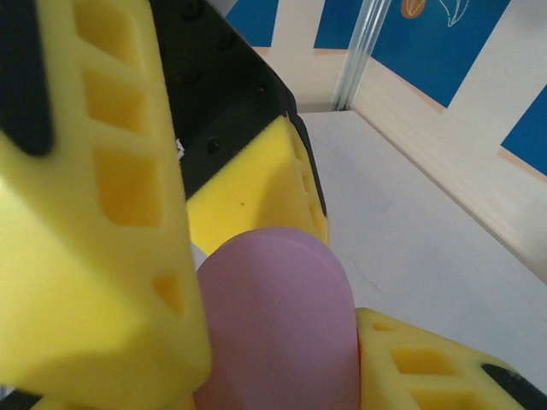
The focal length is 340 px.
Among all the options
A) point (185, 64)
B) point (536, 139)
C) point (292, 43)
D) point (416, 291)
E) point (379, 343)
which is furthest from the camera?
point (292, 43)

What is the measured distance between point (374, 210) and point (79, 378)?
57.7 cm

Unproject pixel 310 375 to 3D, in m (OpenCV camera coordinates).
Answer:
(0.008, 0.036, 0.071)

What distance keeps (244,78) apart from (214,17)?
25mm

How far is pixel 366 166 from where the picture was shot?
0.671 m

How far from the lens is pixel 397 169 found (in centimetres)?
68.5

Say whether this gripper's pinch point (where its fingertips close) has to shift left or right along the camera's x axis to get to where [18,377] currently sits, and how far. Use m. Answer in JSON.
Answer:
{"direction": "left", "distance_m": 0.029}

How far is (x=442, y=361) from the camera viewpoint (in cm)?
6.3

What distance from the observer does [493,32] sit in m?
0.549

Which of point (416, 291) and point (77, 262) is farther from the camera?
point (416, 291)

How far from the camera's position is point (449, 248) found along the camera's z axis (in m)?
0.540

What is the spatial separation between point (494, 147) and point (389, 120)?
0.245 metres

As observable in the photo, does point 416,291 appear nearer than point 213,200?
No

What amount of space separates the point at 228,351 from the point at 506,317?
0.529 m

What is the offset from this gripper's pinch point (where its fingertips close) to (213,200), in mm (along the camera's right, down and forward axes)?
(-21, -35, 22)

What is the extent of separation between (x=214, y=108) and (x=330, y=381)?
8.8 cm

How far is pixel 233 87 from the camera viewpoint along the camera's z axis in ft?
0.364

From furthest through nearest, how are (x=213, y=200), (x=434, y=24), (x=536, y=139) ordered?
(x=434, y=24) > (x=536, y=139) > (x=213, y=200)

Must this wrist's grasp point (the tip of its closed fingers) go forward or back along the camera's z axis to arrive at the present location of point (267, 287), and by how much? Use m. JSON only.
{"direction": "back", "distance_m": 0.021}

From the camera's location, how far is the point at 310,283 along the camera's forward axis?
0.072m

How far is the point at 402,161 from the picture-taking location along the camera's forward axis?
712 millimetres

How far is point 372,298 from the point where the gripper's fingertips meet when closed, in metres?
0.386

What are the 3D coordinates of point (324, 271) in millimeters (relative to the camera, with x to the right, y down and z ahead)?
(12, 15, 72)

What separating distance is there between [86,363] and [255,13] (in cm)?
72.5

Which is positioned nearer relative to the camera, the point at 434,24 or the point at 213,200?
the point at 213,200

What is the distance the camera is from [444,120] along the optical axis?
2.133ft

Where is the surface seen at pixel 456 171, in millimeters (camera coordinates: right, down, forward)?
(359, -63, 642)
